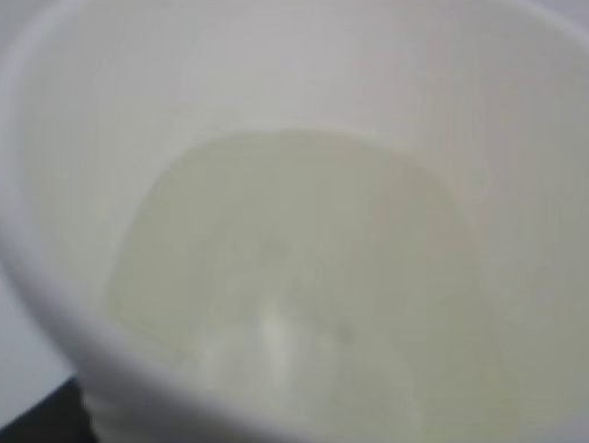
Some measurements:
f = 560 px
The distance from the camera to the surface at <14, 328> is 215 mm.
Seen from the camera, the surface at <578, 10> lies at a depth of 279 mm.
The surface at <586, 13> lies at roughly 281 mm from the camera.
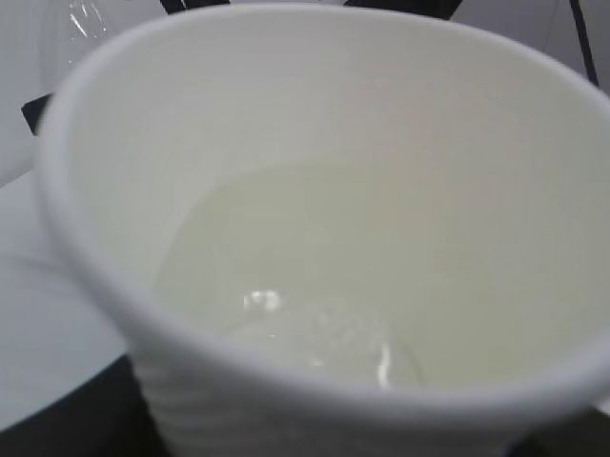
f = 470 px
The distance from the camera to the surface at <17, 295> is 361 mm.
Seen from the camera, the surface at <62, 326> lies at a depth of 337 mm.
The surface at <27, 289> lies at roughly 367 mm from the camera.
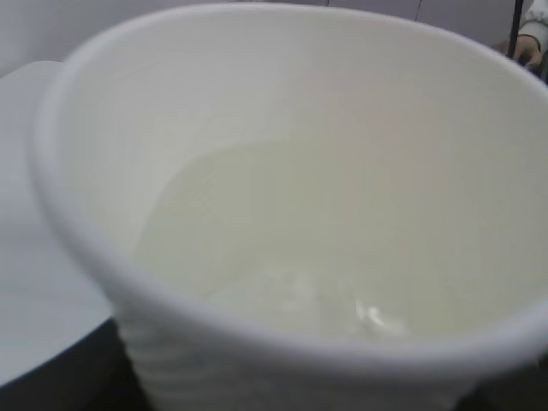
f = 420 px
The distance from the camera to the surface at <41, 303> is 293 mm.
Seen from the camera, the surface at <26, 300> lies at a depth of 295 mm.
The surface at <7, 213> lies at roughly 362 mm from the camera.
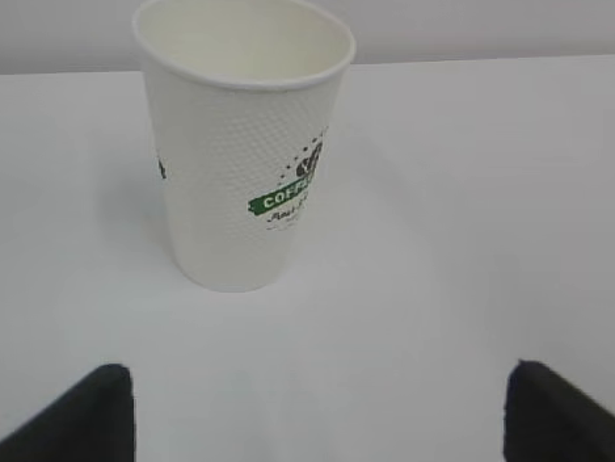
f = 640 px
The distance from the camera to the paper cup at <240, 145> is 240 mm.
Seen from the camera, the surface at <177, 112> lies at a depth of 236 mm.
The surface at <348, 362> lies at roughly 281 mm from the camera.
